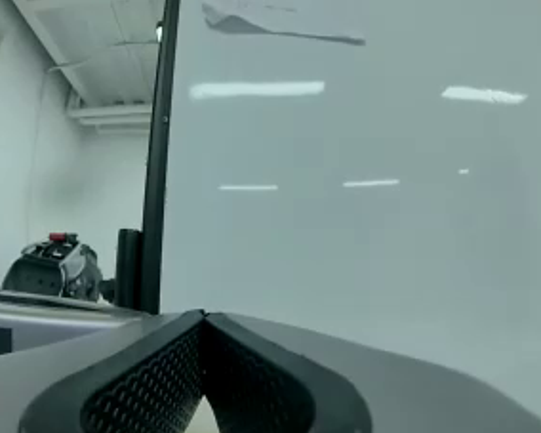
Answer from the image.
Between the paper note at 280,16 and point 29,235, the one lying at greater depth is point 29,235.
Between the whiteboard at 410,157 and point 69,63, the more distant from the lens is point 69,63.
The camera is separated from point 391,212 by 281 millimeters.
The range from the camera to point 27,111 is 1628 millimeters.
